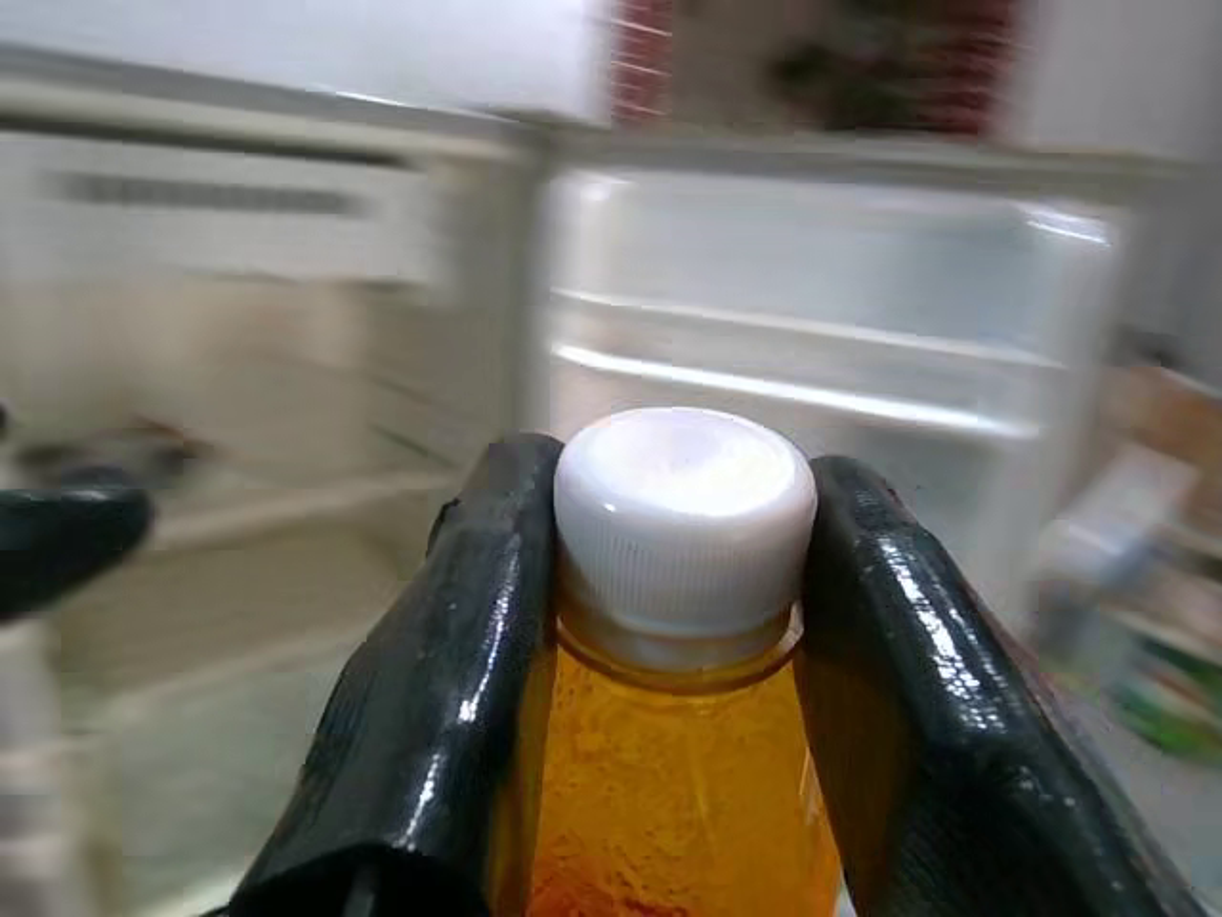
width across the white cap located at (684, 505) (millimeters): 26
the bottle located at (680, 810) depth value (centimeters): 8.9
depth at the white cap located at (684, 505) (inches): 3.0
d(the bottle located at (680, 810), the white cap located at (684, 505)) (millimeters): 38
